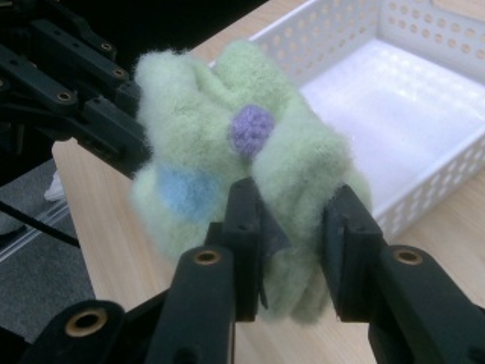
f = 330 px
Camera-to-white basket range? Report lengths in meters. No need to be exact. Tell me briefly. 0.32 metres, roughly.
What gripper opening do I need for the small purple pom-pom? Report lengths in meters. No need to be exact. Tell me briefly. About 0.01 metres.
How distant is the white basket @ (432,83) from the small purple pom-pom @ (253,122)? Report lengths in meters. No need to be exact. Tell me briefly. They're about 0.29 metres apart.
